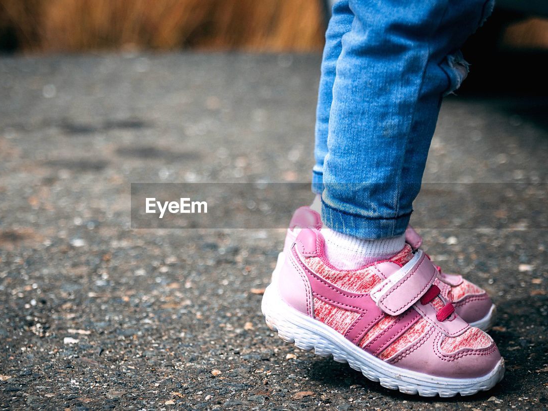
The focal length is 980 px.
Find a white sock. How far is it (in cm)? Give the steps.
Position in the image: (355, 247)
Edges: (323, 236), (391, 256)
Apparent size = sqrt((391 - 323)^2 + (256 - 236)^2) = 71 px
Real size: about 5.0 cm
Depth = focal length * real size / apparent size = 980 * 5.0 / 71 = 69.0 cm
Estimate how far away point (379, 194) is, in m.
0.659
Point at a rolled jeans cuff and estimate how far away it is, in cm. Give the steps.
Position in the image: (363, 223)
Edges: (321, 217), (404, 229)
Apparent size = sqrt((404 - 321)^2 + (229 - 217)^2) = 84 px
Real size: about 5.8 cm
Depth = focal length * real size / apparent size = 980 * 5.8 / 84 = 67.7 cm
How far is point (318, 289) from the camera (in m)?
0.694
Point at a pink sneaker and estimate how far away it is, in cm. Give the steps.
Position in the image: (379, 321)
Edges: (275, 274), (502, 376)
Apparent size = sqrt((502 - 275)^2 + (376 - 274)^2) = 249 px
Real size: about 17.6 cm
Depth = focal length * real size / apparent size = 980 * 17.6 / 249 = 69.3 cm
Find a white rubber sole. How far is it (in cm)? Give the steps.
Position in the image: (357, 356)
Edges: (261, 308), (488, 389)
Apparent size = sqrt((488 - 261)^2 + (389 - 308)^2) = 241 px
Real size: about 17.1 cm
Depth = focal length * real size / apparent size = 980 * 17.1 / 241 = 69.5 cm
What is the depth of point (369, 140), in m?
0.654
